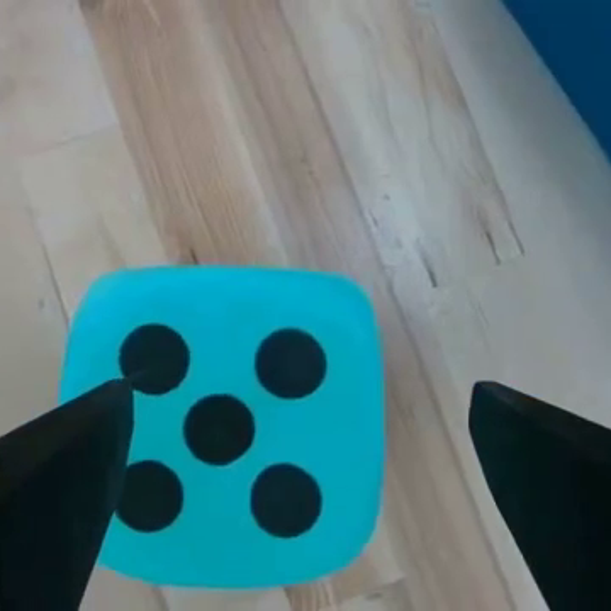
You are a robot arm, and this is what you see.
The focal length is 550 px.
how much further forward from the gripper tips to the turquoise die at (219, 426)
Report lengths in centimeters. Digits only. 1.6
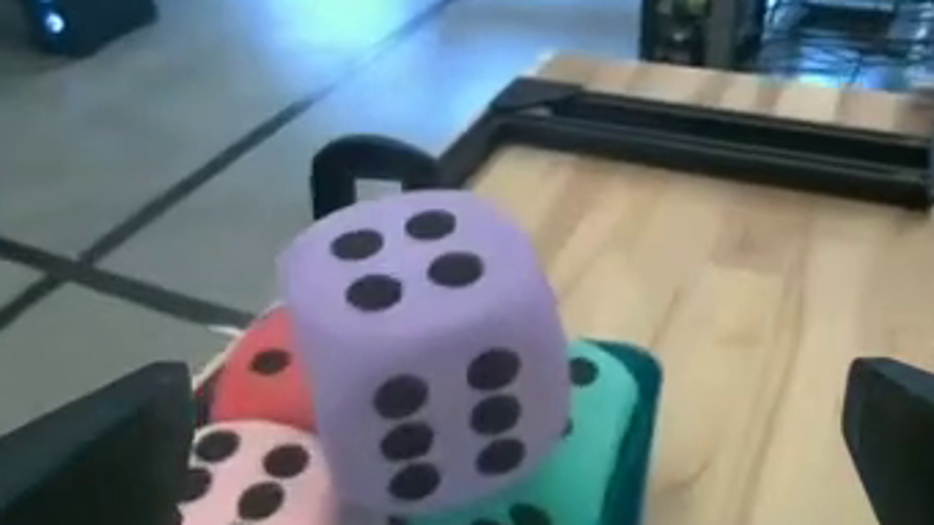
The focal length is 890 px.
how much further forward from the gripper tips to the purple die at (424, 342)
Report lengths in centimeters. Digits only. 13.2
